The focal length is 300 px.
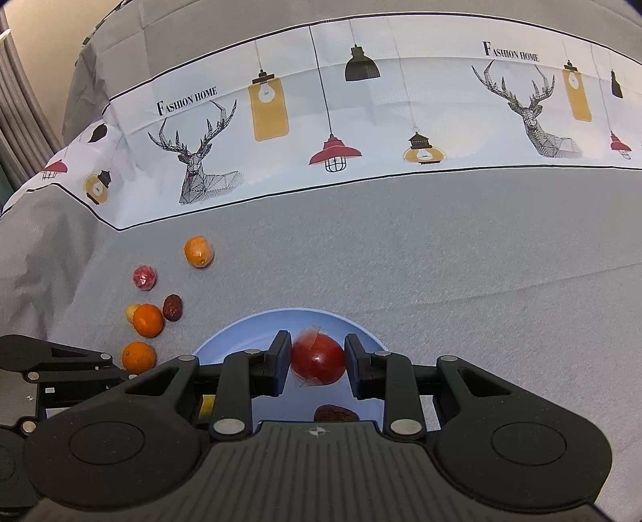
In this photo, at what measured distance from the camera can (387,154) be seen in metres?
0.423

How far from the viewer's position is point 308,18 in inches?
14.76

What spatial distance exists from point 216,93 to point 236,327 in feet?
1.415

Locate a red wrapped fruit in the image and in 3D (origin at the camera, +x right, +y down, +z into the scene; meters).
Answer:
[319, 359], at (0.000, 0.043, 0.139)

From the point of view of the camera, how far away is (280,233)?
0.366 meters

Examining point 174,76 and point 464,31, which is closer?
point 464,31

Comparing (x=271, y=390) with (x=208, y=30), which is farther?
(x=208, y=30)

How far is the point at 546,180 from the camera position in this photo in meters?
0.332

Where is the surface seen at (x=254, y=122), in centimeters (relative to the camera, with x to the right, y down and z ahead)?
(-11.0, -24.9, 46.2)

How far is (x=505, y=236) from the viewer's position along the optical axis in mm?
287

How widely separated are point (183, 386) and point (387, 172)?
0.392 meters

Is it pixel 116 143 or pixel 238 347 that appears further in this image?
pixel 116 143

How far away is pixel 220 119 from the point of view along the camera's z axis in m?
0.469

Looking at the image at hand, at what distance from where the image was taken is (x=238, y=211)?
16.36 inches

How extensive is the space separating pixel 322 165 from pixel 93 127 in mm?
555

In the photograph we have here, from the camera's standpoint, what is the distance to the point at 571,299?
21.6cm

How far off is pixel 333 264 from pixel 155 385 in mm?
251

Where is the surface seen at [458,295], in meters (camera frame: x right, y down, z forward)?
(0.129, 0.025, 0.257)
